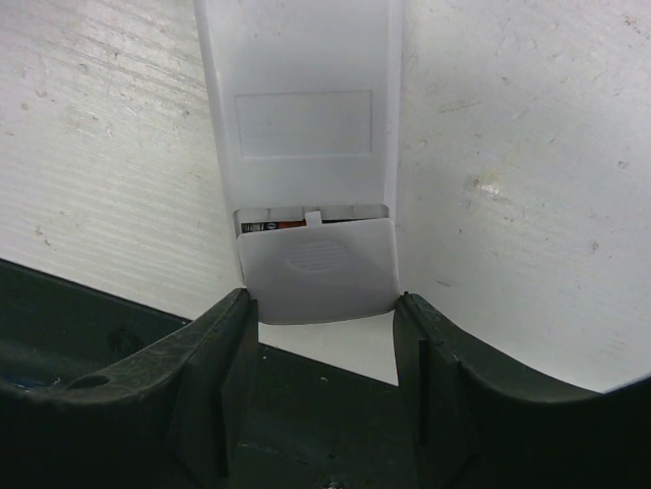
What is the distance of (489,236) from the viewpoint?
0.162 metres

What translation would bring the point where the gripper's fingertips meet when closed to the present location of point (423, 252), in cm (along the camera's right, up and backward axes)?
(3.7, 1.5, -1.6)

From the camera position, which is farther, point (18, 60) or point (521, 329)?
point (521, 329)

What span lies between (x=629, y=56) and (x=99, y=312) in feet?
0.682

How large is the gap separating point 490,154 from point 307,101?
6.6 cm

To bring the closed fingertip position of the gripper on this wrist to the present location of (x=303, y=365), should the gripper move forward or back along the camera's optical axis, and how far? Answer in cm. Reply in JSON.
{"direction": "forward", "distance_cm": 4.3}

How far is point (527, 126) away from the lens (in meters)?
0.142

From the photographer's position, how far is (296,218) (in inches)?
5.42

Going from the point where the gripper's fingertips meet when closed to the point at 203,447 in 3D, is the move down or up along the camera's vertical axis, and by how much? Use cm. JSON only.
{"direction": "down", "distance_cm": 2.6}

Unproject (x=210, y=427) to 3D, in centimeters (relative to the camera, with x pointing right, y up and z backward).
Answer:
(-2.6, -4.1, -10.0)

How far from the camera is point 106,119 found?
5.57 inches

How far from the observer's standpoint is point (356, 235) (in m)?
0.136

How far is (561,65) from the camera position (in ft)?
0.437

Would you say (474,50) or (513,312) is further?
(513,312)

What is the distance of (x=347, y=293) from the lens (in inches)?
5.61

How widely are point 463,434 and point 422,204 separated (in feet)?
0.296

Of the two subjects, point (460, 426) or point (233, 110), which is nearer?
point (460, 426)

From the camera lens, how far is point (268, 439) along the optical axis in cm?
21.3

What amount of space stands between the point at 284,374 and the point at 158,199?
9.2 cm

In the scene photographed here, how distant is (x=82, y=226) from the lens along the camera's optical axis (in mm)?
160

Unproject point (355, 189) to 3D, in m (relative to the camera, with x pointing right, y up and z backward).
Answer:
(0.009, 0.016, -0.133)

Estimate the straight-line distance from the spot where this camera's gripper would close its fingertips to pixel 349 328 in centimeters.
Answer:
3.8

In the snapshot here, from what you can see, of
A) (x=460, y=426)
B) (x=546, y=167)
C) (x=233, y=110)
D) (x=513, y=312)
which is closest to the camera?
(x=460, y=426)

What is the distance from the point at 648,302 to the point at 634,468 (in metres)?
0.171

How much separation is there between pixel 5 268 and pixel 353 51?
151mm

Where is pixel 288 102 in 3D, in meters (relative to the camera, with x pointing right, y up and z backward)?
(-0.010, 0.039, -0.121)

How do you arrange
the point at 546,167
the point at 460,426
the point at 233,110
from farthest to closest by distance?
1. the point at 546,167
2. the point at 233,110
3. the point at 460,426
